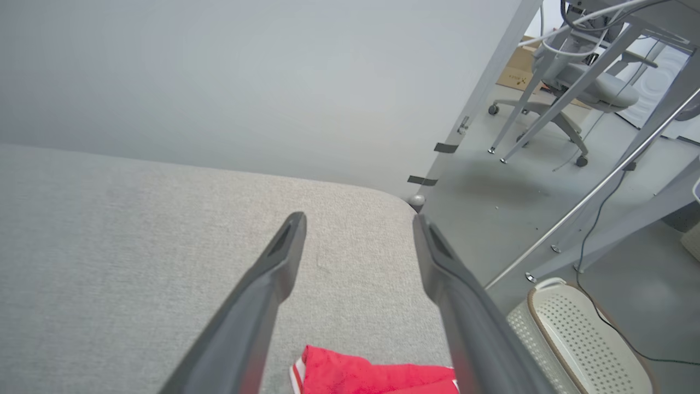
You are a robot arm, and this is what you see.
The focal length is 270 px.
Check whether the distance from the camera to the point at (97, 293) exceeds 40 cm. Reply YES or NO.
NO.

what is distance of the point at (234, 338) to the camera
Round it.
6 cm.

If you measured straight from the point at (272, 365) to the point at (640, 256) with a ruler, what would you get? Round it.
163 cm.

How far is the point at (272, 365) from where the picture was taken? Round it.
23 cm.

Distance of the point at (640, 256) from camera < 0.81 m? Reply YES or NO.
NO.

